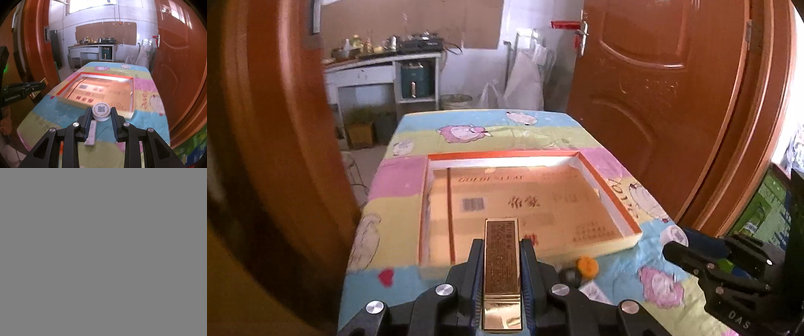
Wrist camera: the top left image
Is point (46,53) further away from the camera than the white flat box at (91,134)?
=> yes
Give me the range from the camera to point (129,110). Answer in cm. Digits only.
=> 25.6
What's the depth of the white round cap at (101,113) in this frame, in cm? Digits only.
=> 11.4
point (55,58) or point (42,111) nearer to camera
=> point (42,111)
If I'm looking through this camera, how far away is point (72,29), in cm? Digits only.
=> 193.7
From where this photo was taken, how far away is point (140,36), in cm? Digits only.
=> 155.3
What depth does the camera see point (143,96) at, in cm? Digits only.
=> 31.1
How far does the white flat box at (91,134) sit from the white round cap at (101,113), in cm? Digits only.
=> 11.3
